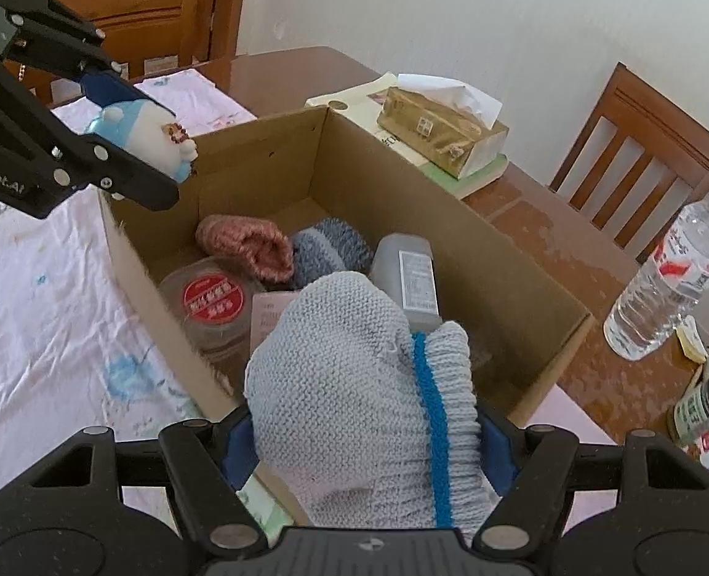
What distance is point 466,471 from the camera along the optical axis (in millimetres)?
111

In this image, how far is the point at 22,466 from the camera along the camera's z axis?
0.231 meters

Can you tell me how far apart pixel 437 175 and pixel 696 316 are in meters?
1.068

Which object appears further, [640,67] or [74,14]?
[640,67]

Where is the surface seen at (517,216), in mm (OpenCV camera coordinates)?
(205, -91, 548)

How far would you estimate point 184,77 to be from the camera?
584mm

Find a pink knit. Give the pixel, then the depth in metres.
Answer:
[248,242], 0.333 metres

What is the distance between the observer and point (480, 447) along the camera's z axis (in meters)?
0.114

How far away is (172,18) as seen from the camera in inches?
25.03

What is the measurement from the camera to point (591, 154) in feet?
3.651

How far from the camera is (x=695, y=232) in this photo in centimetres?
32.5

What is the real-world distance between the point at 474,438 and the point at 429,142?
46.1 centimetres

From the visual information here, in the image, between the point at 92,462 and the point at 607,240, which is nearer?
the point at 92,462

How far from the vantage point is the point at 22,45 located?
0.146 meters

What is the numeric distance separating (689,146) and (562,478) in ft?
4.005

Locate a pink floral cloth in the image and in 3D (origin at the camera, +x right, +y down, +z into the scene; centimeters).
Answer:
(12, 307), at (-28.5, 1.4, 30.2)

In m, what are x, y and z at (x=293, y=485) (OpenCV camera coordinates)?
(-0.016, 0.052, 0.113)

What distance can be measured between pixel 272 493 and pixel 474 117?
1.494ft

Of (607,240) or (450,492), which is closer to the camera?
(450,492)

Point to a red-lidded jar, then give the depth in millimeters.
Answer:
(212, 301), 307 millimeters
